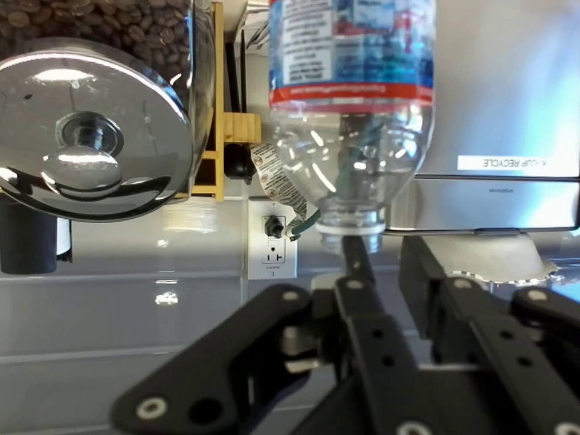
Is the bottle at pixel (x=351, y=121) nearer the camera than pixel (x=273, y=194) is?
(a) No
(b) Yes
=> (b)
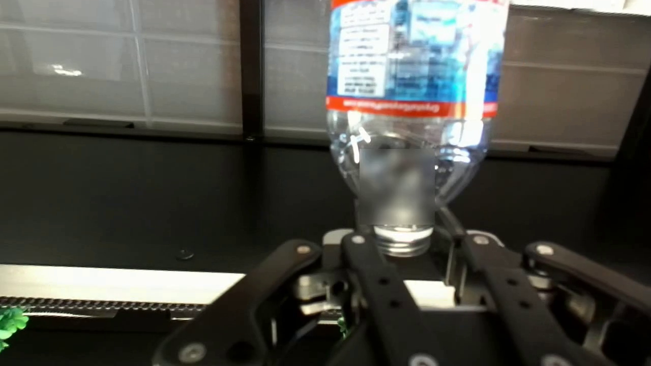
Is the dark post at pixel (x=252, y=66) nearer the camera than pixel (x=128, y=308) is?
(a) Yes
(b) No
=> (b)
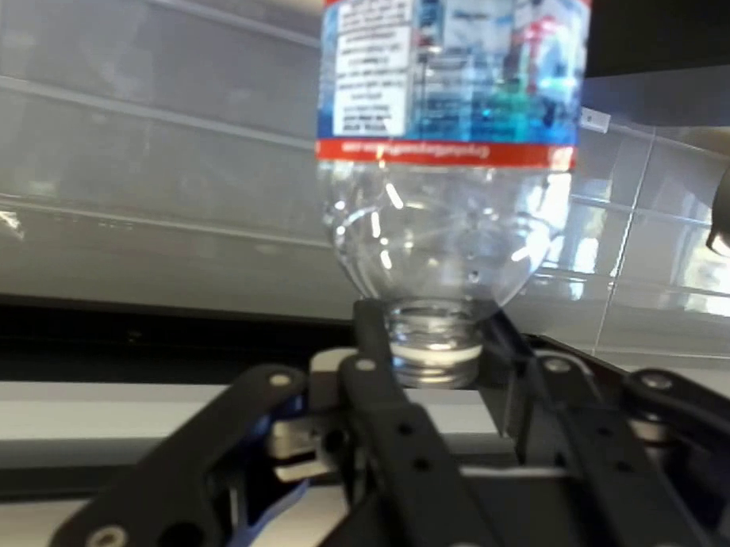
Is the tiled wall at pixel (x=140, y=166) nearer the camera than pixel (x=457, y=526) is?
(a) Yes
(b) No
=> (b)
